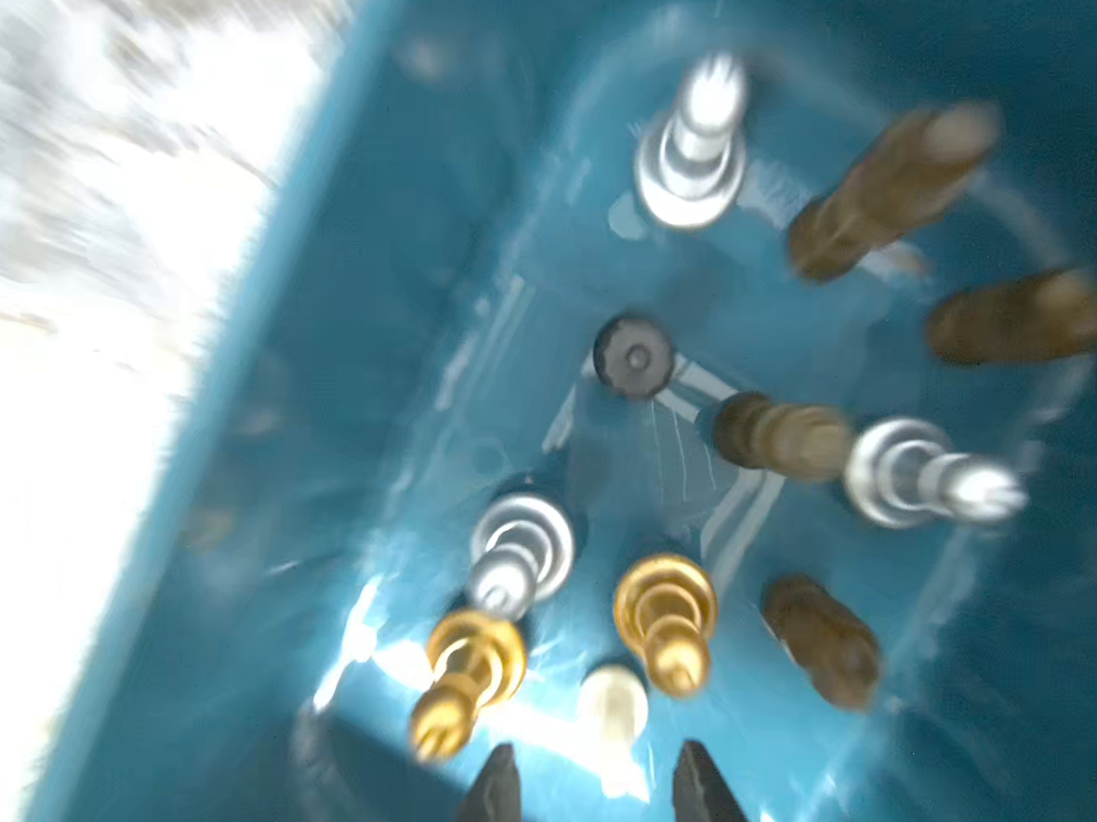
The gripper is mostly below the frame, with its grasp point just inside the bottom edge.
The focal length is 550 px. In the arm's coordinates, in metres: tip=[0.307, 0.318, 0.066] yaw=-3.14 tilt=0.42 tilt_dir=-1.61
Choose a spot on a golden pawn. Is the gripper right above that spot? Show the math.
Golden pawn: at (668, 607)
Where the gripper would land: (602, 655)
Offset right in the picture ≈ 0.014 m
Offset up in the picture ≈ 0.017 m
Picture right, in the arm's axes = (cos(yaw), sin(yaw)) = (cos(-3.14), sin(-3.14)) = (-1.000, -0.002)
Picture up, in the arm's axes = (-sin(yaw), cos(yaw)) = (0.002, -1.000)
Move = offset right · picture right + offset up · picture up = 0.014 · (-1.000, -0.002) + 0.017 · (0.002, -1.000) = (-0.014, -0.017) m
Target = tip + move = (0.307, 0.318) + (-0.014, -0.017) = (0.293, 0.301) m
Distance to move = √((-0.014)² + (-0.017)²) = 0.022 m
Lined up (within 0.02 m)? 0.022 ≥ 0.02, so no
